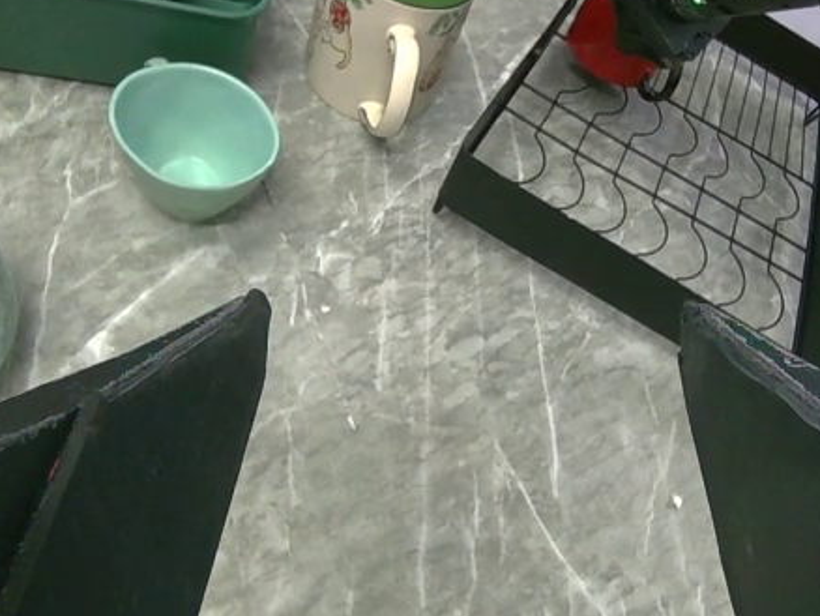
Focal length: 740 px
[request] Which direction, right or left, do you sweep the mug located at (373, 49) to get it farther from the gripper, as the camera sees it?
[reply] Left.
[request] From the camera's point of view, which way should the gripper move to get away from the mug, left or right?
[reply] Right.
